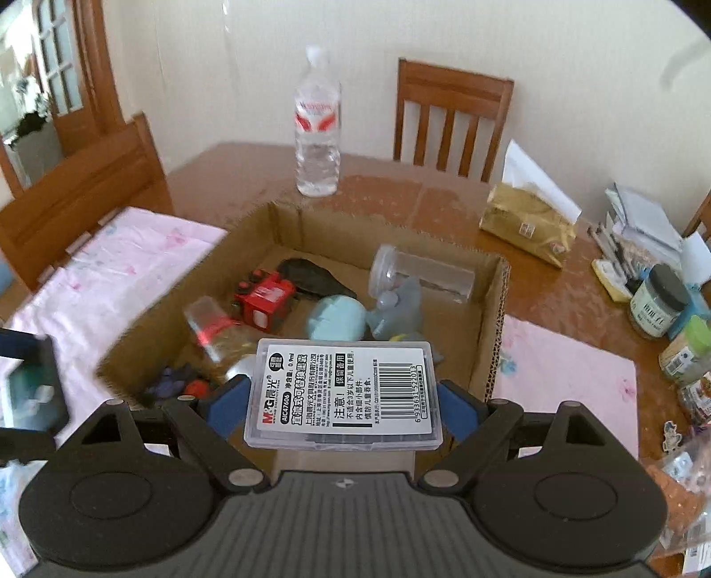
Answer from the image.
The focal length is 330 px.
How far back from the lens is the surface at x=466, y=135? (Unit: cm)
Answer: Around 95.1 centimeters.
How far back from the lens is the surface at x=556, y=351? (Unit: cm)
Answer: Around 28.6 centimeters.
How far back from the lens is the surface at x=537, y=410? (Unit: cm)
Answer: Around 24.6 centimeters.
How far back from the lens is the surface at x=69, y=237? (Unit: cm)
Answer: Around 44.2 centimeters.
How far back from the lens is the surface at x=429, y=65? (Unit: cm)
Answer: Around 83.3 centimeters.
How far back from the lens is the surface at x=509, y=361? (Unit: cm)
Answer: Around 28.0 centimeters.
